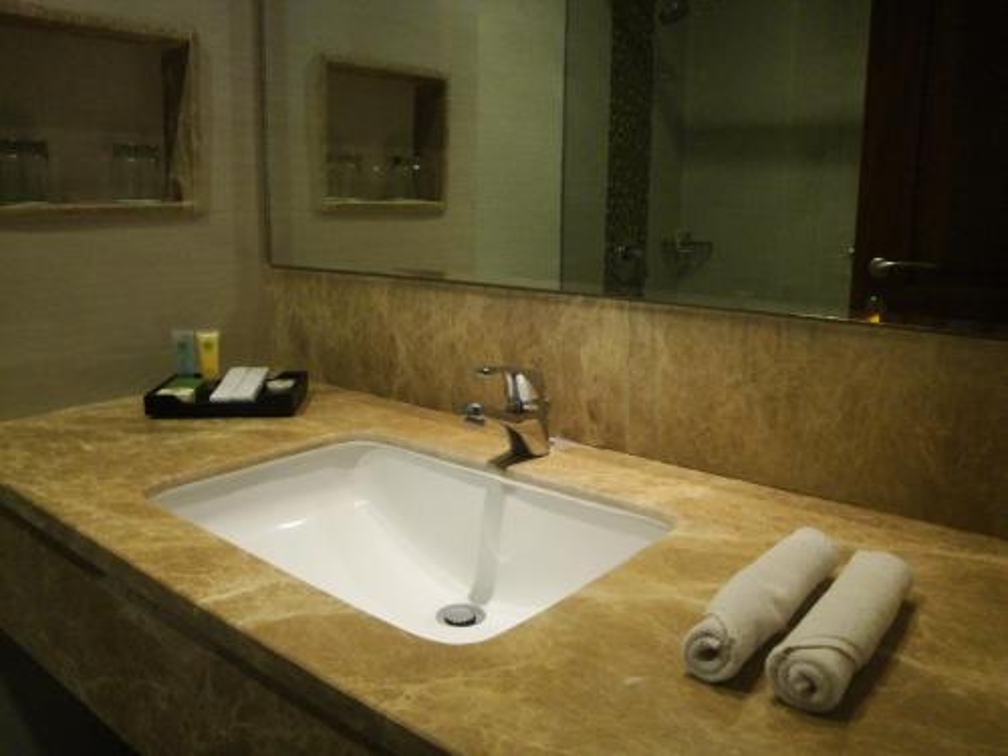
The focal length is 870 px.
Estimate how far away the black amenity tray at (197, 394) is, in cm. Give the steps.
Opposite edges: (142, 398), (308, 392)
Real size ~ 26.9 cm
Size in pixels = sqrt((308 - 142)**2 + (398 - 392)**2) = 166 px
Distance from the camera = focal length * real size / size in pixels = 870 * 26.9 / 166 = 141.0 cm
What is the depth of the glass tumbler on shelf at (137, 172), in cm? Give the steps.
Opposite edges: (137, 143), (137, 201)
Real size ~ 10.1 cm
Size in pixels = 201 - 143 = 58 px
Distance from the camera = focal length * real size / size in pixels = 870 * 10.1 / 58 = 151.5 cm
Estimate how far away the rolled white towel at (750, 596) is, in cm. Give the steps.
Opposite edges: (827, 534), (688, 674)
Real size ~ 15.3 cm
Size in pixels = sqrt((827 - 688)**2 + (674 - 534)**2) = 197 px
Distance from the camera = focal length * real size / size in pixels = 870 * 15.3 / 197 = 67.6 cm
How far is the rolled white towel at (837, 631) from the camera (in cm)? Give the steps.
Opposite edges: (892, 554), (787, 704)
Real size ~ 13.3 cm
Size in pixels = sqrt((892 - 787)**2 + (704 - 554)**2) = 183 px
Distance from the camera = focal length * real size / size in pixels = 870 * 13.3 / 183 = 63.2 cm
